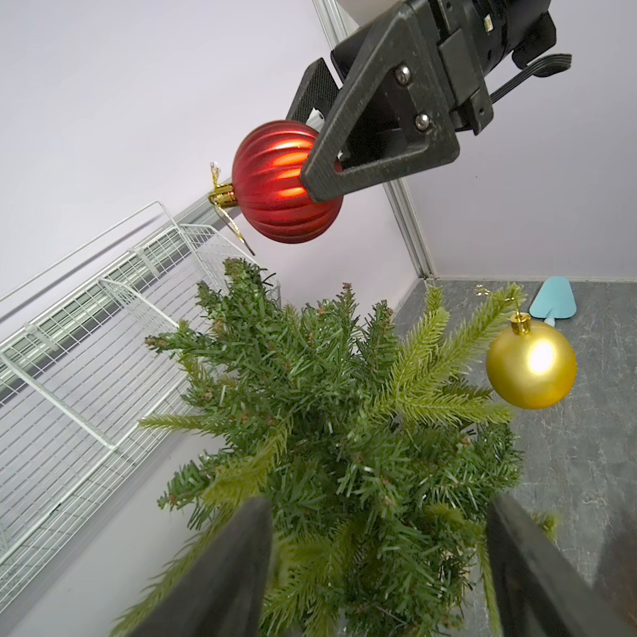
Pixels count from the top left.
The displacement from the fingertips to the red bauble located at 283,215 in the end-effector frame is 4.1 centimetres left, 5.1 centimetres up and 10.7 centimetres forward.
The TCP must translate sideways to align with the matte gold bauble located at 531,356, by 10.5 centimetres right.
In the gripper's forward direction, the gap from the tips to the matte gold bauble located at 531,356 measures 13.5 centimetres.
